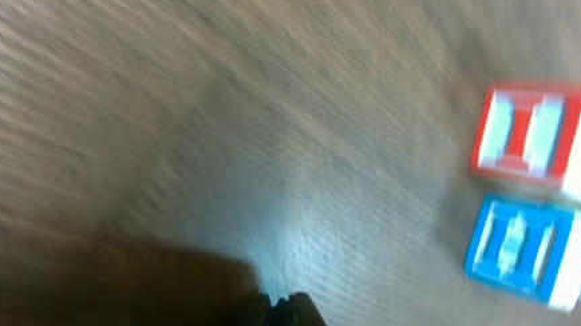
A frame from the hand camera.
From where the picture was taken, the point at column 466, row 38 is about 0.14m away.
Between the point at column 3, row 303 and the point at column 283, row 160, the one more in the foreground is the point at column 3, row 303.
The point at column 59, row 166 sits 0.07m from the camera.
